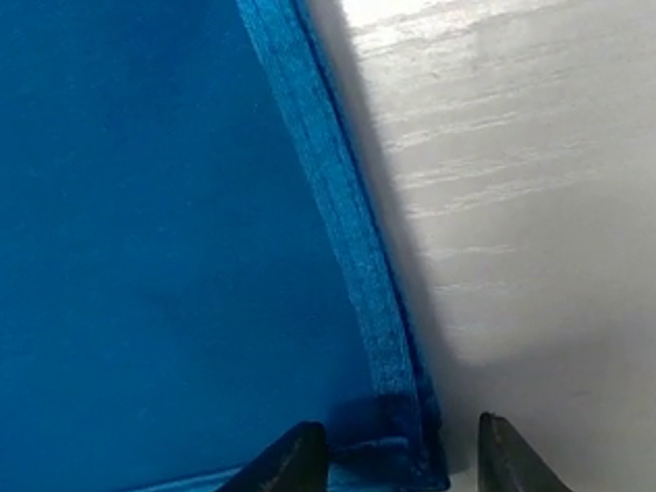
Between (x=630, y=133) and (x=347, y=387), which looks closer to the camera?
(x=630, y=133)

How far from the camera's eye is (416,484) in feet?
0.50

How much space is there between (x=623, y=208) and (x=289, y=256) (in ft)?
0.19

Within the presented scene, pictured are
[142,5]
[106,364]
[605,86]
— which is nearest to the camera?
[605,86]

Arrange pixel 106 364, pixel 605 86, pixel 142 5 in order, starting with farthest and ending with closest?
pixel 106 364 > pixel 142 5 > pixel 605 86

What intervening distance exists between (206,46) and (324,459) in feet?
0.24

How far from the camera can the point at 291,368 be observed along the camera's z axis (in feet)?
0.51

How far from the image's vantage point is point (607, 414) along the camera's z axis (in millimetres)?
137

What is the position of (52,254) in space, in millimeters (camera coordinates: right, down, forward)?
(-54, 2, 171)

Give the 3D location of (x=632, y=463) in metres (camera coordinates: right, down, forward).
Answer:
(0.054, 0.038, 0.137)

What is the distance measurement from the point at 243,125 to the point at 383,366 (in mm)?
49

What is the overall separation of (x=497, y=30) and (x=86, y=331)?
10.1cm

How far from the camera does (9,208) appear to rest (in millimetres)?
172

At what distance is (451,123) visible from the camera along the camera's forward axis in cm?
13.4

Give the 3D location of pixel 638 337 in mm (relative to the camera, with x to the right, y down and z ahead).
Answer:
(52, 15, 131)

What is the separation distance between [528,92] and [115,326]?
9.4 cm

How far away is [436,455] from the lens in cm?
15.0

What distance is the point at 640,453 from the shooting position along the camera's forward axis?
13.6cm

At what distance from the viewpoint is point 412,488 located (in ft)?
0.50

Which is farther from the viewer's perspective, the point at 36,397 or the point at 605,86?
the point at 36,397

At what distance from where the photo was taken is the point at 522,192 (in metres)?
0.13

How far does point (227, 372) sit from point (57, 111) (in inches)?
2.27

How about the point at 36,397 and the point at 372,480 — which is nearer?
the point at 372,480
